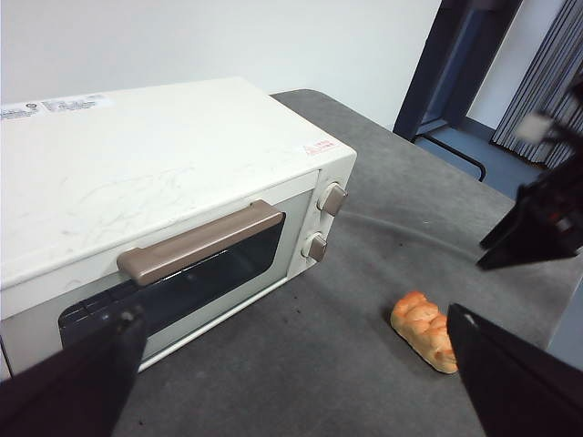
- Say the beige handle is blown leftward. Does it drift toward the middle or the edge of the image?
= the edge
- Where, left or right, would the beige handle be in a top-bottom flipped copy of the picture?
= left
